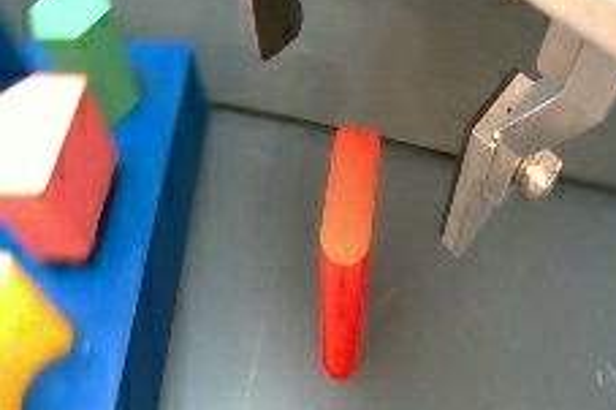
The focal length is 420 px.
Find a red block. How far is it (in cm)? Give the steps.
Location: (351, 194)
Edges: (321, 251), (367, 256)
Span in pixels = √((367 − 321)² + (256 − 251)²) = 46 px
Actual span ≈ 1.8 cm
Distance from the camera = focal length × actual span ÷ span in pixels = 420 × 1.8 ÷ 46 = 16.4 cm
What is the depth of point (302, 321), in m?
0.257
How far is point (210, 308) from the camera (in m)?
0.259
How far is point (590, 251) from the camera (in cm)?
28.4
